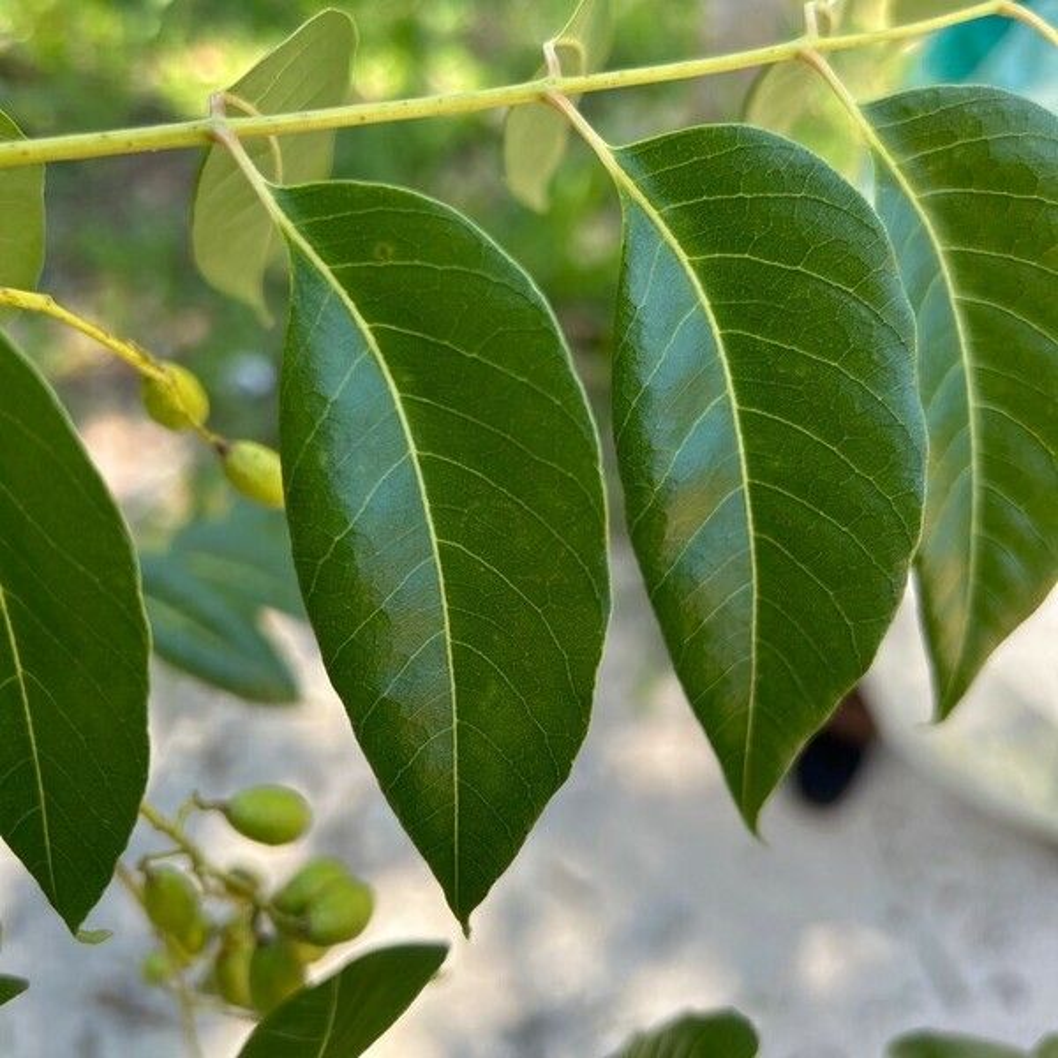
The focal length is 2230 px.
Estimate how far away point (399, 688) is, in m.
0.226
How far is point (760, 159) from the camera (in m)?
0.234
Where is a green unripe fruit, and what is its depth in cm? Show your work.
Position in the image: (268, 813)
Endpoints: (224, 810), (311, 819)
Size in the image = sqrt((311 - 224)^2 + (819 - 810)^2) = 87 px
True size ≈ 1.1 cm
Depth = focal length * true size / size in the image = 2230 * 1.1 / 87 = 28.2 cm
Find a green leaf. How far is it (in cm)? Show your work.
Position in the image: (443, 517)
Endpoints: (385, 189), (464, 924)
Size in the image = sqrt((464 - 385)^2 + (924 - 189)^2) = 739 px
True size ≈ 7.5 cm
Depth = focal length * true size / size in the image = 2230 * 7.5 / 739 = 22.6 cm
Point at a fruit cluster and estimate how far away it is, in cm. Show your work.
Position in the image: (242, 907)
Endpoints: (154, 926), (364, 882)
Size in the image = sqrt((364 - 154)^2 + (926 - 882)^2) = 215 px
True size ≈ 2.9 cm
Depth = focal length * true size / size in the image = 2230 * 2.9 / 215 = 30.1 cm
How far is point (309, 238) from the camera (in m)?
0.229
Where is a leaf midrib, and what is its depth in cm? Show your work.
Position in the image: (418, 482)
Endpoints: (270, 186), (461, 916)
Size in the image = sqrt((461 - 270)^2 + (916 - 186)^2) = 755 px
True size ≈ 7.8 cm
Depth = focal length * true size / size in the image = 2230 * 7.8 / 755 = 23.0 cm
